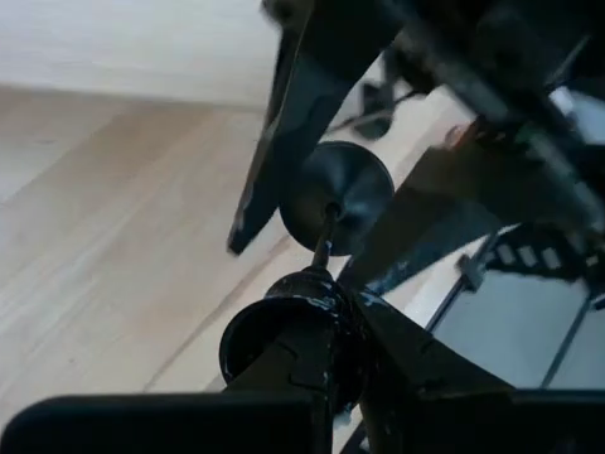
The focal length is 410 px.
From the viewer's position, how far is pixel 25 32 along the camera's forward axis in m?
0.197

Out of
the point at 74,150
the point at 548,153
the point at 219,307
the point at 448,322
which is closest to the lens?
the point at 548,153

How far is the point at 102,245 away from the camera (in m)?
0.345

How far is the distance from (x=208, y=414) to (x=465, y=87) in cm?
12.0

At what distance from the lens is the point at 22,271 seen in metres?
0.315

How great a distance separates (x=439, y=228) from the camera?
127 millimetres

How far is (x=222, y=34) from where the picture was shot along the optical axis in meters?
0.248

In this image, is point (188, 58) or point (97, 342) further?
point (97, 342)

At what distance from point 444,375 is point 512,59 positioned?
0.089 m

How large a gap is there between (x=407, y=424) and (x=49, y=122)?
1.191ft

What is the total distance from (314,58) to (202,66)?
0.159 m

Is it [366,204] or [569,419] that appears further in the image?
[366,204]

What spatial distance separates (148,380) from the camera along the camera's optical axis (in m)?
0.362

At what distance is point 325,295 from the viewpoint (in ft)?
0.306

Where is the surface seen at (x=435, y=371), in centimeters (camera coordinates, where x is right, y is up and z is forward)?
(2.0, -2.2, 6.3)

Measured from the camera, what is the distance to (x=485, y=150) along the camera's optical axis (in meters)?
0.131

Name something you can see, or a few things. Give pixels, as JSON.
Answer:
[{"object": "stem", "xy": [320, 246]}]

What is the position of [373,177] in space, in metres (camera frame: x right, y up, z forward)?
(0.029, 0.020, 0.167)
